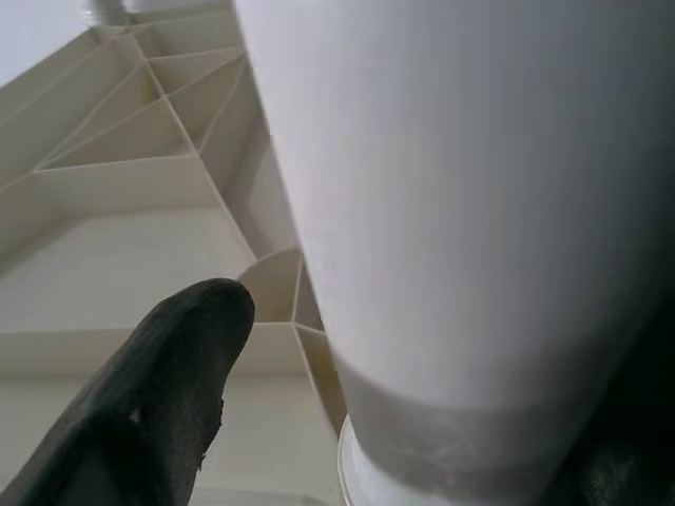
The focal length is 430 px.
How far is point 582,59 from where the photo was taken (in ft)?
0.14

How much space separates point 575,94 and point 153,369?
0.06m

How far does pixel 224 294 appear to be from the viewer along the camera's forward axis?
87 mm

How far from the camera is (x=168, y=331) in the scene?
0.224 ft

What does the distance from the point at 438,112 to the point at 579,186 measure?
0.02m

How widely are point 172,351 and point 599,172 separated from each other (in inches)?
2.48

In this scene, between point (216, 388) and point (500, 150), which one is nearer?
point (500, 150)

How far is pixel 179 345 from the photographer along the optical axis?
0.221ft

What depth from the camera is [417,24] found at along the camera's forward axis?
0.04 metres

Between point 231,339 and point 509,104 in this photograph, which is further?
point 231,339

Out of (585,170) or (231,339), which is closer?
(585,170)

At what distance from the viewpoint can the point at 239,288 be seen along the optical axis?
0.10 m

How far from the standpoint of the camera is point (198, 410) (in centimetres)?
7.0

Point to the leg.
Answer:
(475,211)

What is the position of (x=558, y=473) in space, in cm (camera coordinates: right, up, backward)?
(3.5, -3.6, -6.7)

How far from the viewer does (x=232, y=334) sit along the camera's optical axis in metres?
0.09

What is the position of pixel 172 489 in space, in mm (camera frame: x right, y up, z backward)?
(-24, -36, -63)
